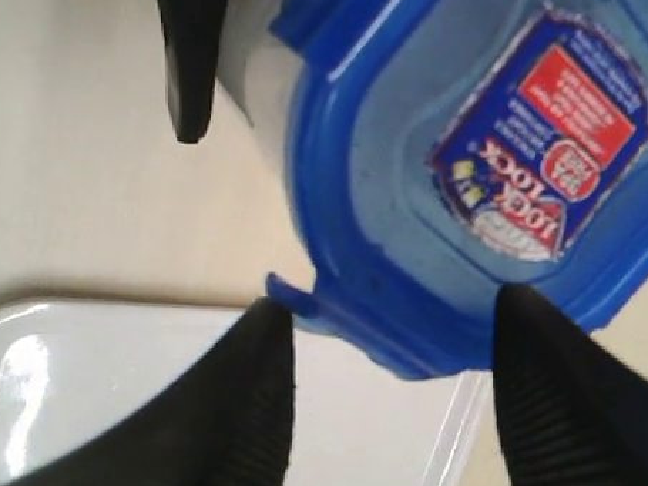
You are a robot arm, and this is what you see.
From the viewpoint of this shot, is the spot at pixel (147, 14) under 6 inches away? No
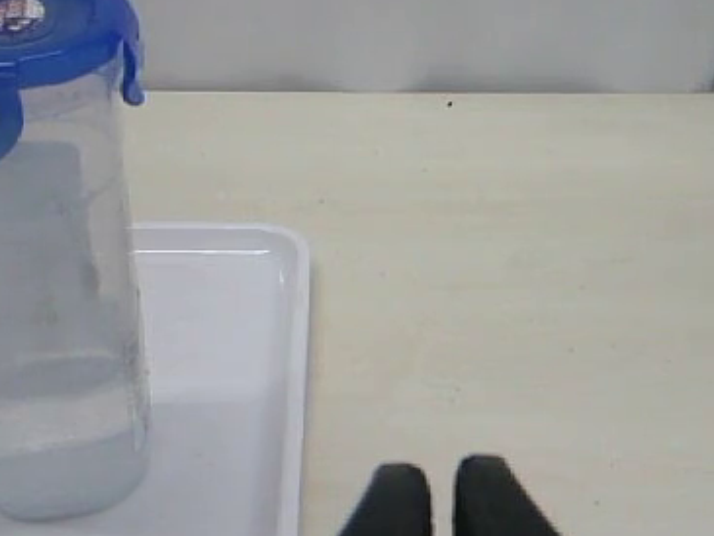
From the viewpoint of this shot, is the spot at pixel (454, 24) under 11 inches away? No
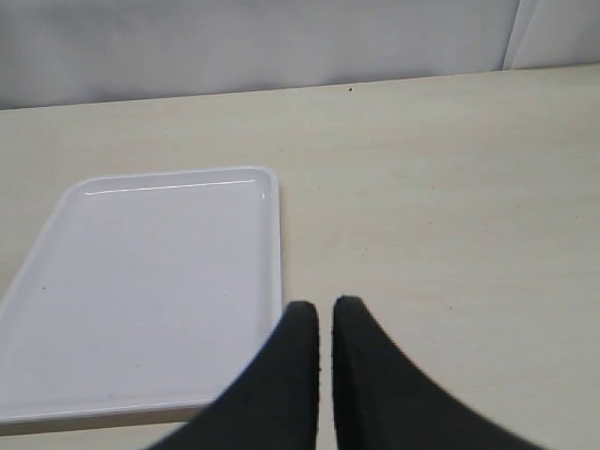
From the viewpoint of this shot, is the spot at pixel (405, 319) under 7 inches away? No
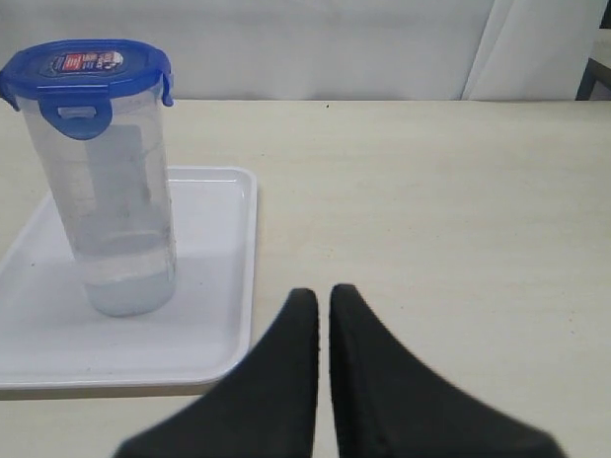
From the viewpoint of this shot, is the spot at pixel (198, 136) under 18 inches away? No
